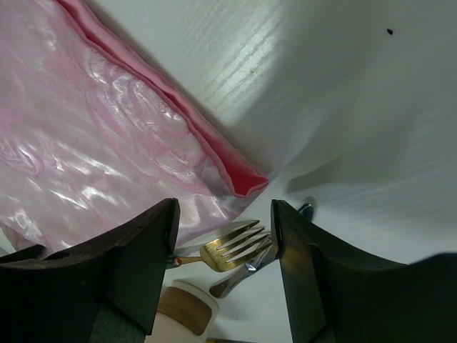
Relative to the jaws, the side-to-side position of the metal utensil near (216, 255) is 0.7 centimetres to the left.
Seen from the camera, the metal utensil near (216, 255) lies at a depth of 19.5 centimetres.
